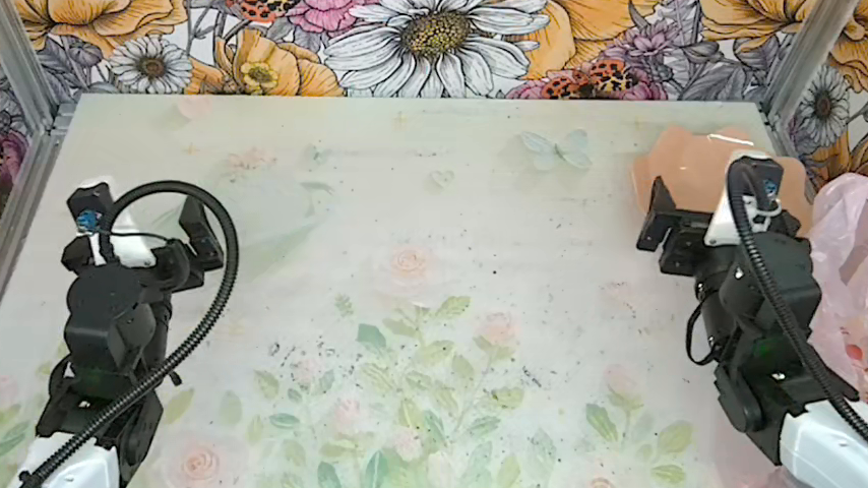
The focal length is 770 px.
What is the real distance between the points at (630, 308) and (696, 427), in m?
0.165
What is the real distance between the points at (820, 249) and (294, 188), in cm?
68.8
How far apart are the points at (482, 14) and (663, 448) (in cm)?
63.8
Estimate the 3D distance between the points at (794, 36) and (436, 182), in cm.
59.6
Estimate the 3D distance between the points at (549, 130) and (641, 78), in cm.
18.2
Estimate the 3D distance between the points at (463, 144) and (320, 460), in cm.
53.2
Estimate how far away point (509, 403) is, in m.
0.925
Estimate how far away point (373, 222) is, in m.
1.096
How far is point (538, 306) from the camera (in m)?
1.011
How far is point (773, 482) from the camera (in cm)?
82.4
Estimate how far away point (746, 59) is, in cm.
122.1
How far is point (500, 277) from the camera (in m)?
1.049
